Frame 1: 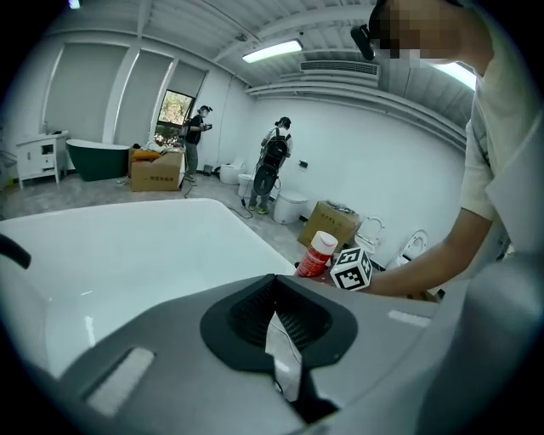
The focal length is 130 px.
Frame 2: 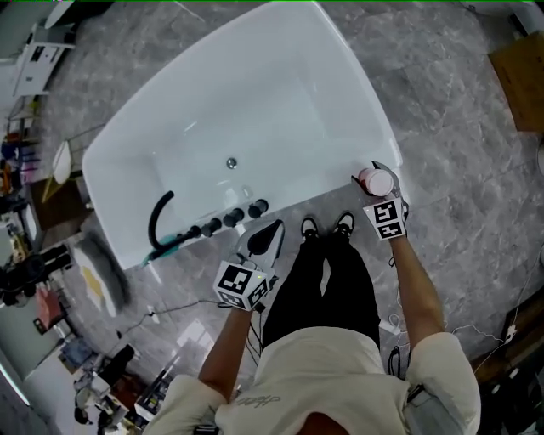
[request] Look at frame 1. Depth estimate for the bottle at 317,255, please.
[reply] Around 0.29 meters
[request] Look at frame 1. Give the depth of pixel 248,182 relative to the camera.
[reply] Around 2.27 meters
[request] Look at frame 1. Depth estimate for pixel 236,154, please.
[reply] Around 3.15 meters
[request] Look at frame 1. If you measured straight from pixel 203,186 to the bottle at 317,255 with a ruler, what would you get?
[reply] Around 2.51 meters
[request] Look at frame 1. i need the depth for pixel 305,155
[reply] Around 2.19 meters
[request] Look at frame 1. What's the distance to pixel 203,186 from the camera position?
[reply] Around 2.24 meters
